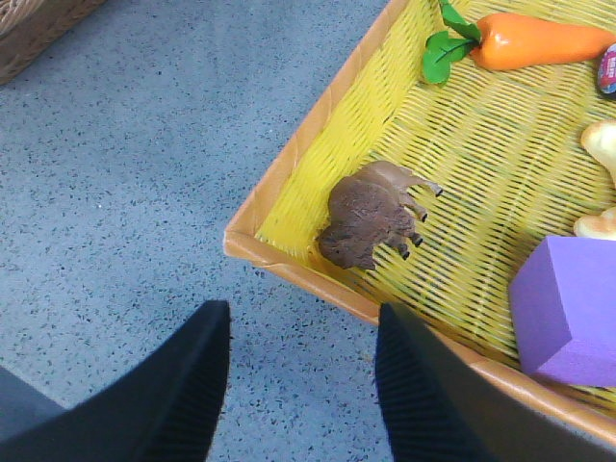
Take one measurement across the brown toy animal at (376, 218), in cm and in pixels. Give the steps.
Physical span ≈ 6.0 cm
Edge pixels: (329, 199), (421, 237)
Apparent span = sqrt((421 - 329)^2 + (237 - 199)^2) = 100 px
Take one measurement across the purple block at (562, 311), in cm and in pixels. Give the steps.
Physical span ≈ 7.9 cm
Edge pixels: (562, 237), (562, 381)
Apparent span = 381 - 237 = 144 px
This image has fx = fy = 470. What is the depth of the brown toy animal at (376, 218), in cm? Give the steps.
Depth = focal length * physical span / apparent span = 470 * 6.0 / 100 = 28.2 cm
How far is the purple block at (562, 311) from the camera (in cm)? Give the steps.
Depth = focal length * physical span / apparent span = 470 * 7.9 / 144 = 25.8 cm
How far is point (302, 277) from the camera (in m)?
0.22
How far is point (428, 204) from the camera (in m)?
0.32
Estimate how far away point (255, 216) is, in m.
0.23
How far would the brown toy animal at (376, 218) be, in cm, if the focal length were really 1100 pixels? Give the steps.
Depth = focal length * physical span / apparent span = 1100 * 6.0 / 100 = 66.0 cm
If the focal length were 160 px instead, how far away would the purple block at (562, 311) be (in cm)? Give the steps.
Depth = focal length * physical span / apparent span = 160 * 7.9 / 144 = 8.8 cm
